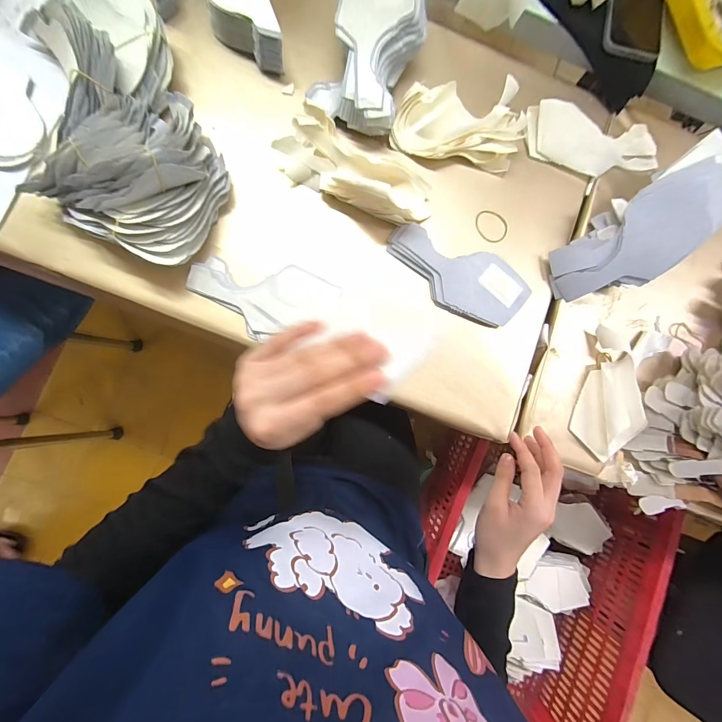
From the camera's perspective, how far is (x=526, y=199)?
1.604 ft

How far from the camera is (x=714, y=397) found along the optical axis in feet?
1.421

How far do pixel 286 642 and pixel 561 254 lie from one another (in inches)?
20.03

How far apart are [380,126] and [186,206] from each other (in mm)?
257

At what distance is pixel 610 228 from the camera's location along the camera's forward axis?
452mm

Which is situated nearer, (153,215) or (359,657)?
(359,657)

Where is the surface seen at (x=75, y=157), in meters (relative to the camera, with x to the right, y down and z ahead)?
(-0.284, -0.203, 0.348)

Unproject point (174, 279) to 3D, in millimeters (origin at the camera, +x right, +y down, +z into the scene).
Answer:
(-229, -100, 430)

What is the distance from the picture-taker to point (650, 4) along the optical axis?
486 mm

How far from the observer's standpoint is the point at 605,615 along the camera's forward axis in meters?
0.692

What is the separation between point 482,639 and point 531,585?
17.70 inches

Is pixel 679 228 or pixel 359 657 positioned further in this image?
pixel 679 228

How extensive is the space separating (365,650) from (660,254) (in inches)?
20.73

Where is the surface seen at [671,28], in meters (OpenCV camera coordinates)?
(0.427, -0.456, 0.479)

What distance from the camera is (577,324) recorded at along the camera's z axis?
0.479m

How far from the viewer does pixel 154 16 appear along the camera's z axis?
1.302 ft

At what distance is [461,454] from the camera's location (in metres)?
0.706

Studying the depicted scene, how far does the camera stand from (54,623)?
187mm

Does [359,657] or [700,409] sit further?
[700,409]

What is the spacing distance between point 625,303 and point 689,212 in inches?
4.75

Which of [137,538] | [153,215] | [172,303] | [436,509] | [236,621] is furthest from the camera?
[436,509]

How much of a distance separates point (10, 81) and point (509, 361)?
2.311 feet

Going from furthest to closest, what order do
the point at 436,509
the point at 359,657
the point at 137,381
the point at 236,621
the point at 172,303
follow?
the point at 137,381 → the point at 436,509 → the point at 172,303 → the point at 359,657 → the point at 236,621
